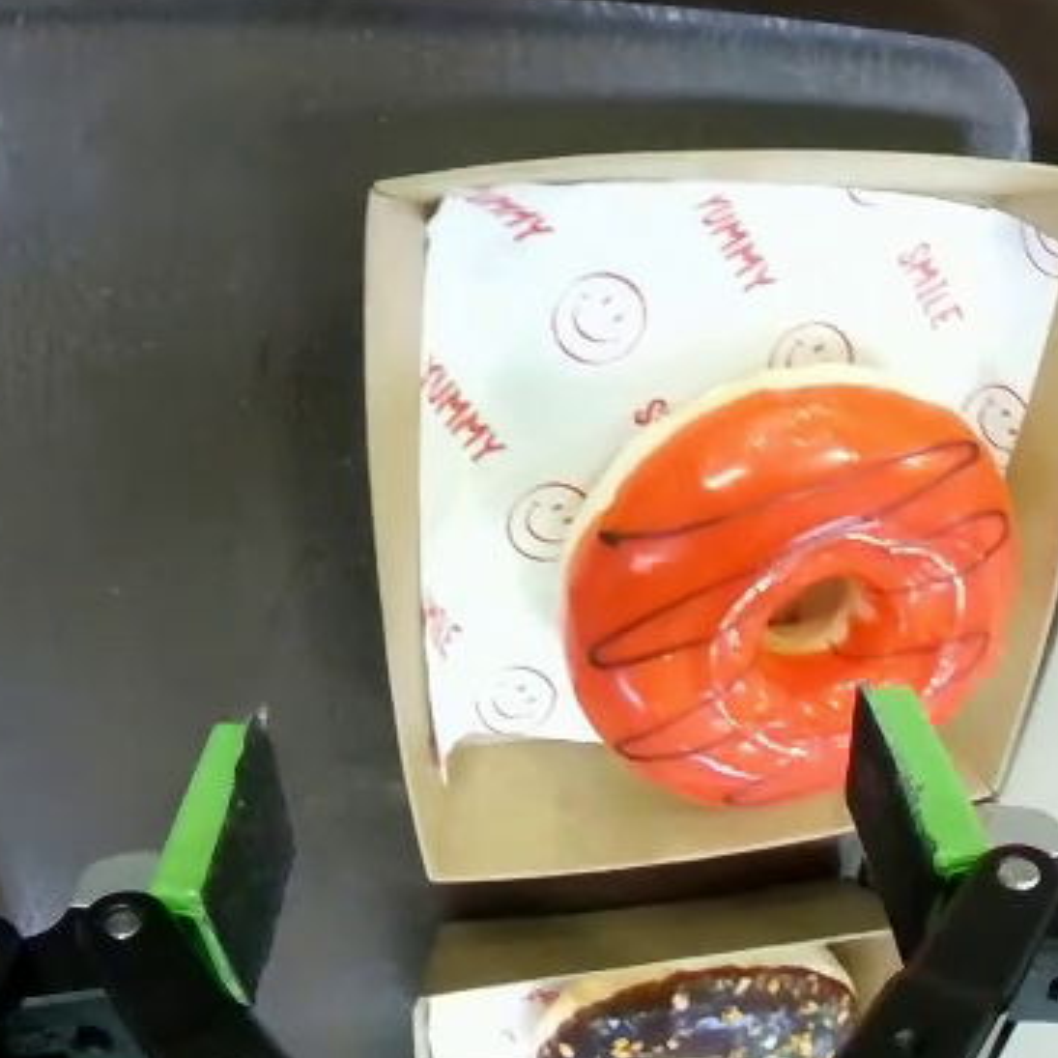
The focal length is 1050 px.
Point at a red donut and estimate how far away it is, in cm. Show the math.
Position in the image: (795, 589)
Edge pixels: (586, 717), (986, 450)
Apparent size = √((986 - 586)² + (717 - 450)²) = 481 px
Physical size ≈ 8.9 cm
Depth = focal length × physical size / apparent size = 1050 × 8.9 / 481 = 19.4 cm
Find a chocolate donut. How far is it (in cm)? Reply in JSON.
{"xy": [694, 1024], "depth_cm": 23.9}
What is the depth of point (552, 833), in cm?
21.1
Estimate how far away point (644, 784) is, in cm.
21.4
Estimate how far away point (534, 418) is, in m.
0.177
